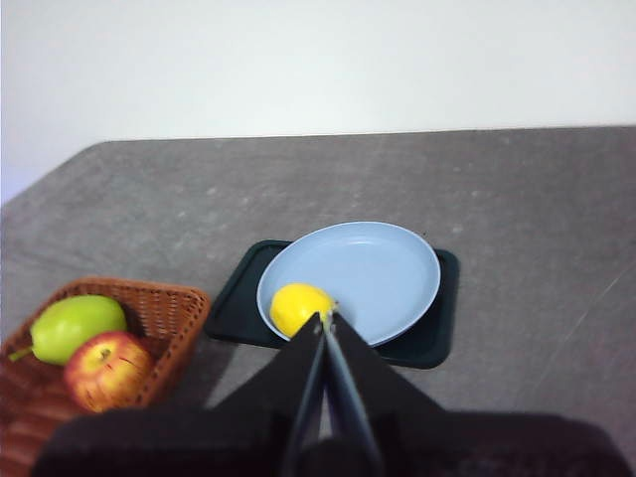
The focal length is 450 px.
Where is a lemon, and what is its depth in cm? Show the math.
Position in the image: (297, 307)
Opposite edges: (272, 320), (324, 291)
Size in pixels = sqrt((324 - 272)^2 + (320 - 291)^2) = 60 px
Physical size: about 5.8 cm
Depth = focal length * physical size / size in pixels = 450 * 5.8 / 60 = 43.5 cm
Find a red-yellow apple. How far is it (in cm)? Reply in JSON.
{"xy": [107, 370], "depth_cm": 37.6}
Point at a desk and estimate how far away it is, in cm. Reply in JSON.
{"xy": [516, 190], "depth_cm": 60.9}
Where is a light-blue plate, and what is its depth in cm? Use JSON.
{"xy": [373, 273], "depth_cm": 51.0}
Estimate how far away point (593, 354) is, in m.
0.40
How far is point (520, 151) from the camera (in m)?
0.68
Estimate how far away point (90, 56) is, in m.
0.88
